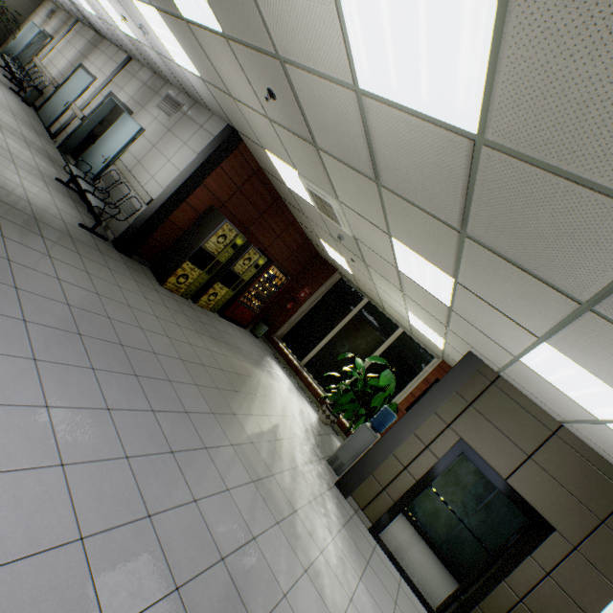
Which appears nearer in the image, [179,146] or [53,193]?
[53,193]

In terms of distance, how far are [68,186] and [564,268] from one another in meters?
8.57

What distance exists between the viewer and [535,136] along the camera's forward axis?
1.48 meters

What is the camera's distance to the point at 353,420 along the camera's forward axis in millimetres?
7617

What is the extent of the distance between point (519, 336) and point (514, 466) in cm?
251

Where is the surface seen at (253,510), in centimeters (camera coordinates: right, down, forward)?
(-55, 212, 318)

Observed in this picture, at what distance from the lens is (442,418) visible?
16.7ft

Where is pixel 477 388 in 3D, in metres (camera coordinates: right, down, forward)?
(2.82, 1.35, 5.06)

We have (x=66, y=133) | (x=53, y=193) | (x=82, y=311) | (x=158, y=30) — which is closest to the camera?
(x=82, y=311)

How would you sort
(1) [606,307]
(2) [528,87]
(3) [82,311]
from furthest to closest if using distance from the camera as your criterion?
(3) [82,311], (1) [606,307], (2) [528,87]

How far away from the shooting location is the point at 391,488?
16.5 ft

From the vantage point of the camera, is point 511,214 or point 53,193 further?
point 53,193

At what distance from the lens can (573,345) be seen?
265 centimetres

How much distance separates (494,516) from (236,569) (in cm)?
637

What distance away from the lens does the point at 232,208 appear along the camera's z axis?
702cm

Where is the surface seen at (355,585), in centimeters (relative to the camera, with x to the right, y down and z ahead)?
(57, 322, 354)

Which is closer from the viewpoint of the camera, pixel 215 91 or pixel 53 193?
pixel 215 91

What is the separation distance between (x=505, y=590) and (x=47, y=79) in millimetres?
18033

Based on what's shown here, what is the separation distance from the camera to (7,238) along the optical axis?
3.54m

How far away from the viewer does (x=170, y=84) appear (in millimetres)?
7457

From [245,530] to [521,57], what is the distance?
3821 mm

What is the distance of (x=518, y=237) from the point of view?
212 cm

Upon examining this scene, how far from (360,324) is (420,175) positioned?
272 inches
